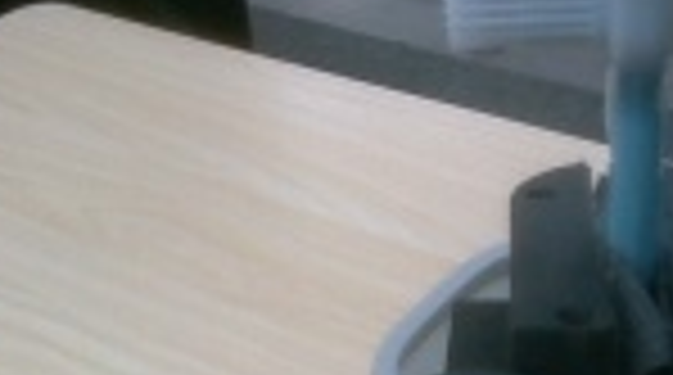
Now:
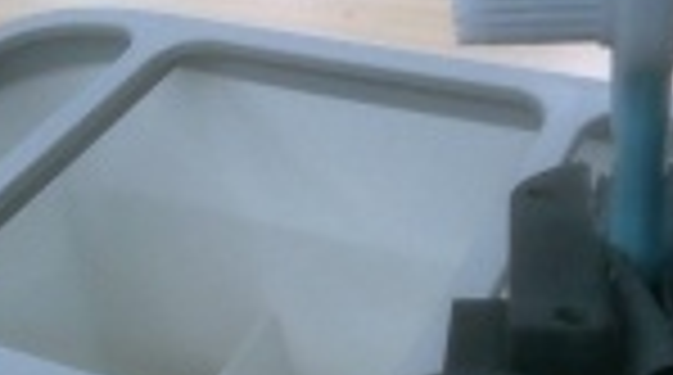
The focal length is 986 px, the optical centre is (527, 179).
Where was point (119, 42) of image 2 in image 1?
hidden
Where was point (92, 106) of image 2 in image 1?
hidden
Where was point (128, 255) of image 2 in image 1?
out of view
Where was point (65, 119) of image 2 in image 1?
hidden
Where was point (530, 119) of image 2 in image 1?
out of view
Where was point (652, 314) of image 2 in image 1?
on the gripper
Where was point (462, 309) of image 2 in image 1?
on the gripper
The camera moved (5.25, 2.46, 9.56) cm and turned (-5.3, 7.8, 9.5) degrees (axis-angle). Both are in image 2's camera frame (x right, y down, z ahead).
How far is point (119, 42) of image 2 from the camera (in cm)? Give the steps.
In image 1: hidden, so can't triangulate
Depth ≈ 17.7 cm
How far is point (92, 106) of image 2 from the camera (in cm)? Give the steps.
In image 1: hidden, so can't triangulate
Depth ≈ 15.9 cm
